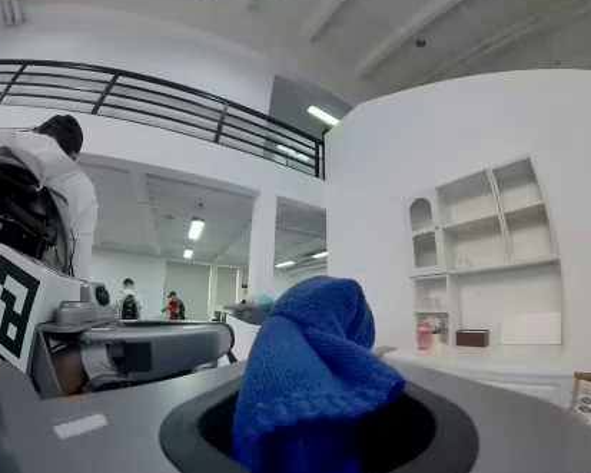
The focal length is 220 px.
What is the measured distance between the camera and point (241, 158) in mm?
2569

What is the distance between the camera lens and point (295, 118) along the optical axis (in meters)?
4.253

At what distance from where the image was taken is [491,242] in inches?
45.48

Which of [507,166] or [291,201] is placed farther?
[291,201]

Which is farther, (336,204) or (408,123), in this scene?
(336,204)

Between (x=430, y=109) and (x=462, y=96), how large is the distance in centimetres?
34.8

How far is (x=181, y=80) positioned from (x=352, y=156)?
9.031 feet

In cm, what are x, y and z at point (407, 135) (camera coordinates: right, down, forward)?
(112.5, -106.0, 194.0)

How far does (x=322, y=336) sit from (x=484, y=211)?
1794 mm

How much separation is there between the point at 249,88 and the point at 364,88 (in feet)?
8.721

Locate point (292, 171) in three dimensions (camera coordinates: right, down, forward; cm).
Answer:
(-4.8, -89.0, 290.0)

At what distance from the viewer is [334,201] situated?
113.44 inches

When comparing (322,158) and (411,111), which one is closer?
(411,111)

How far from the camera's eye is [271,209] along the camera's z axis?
2.628 metres

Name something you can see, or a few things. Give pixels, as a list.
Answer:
- blue cloth (304, 406)

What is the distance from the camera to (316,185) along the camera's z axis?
120.78 inches

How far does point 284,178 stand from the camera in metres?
2.811

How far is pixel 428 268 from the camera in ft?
4.386
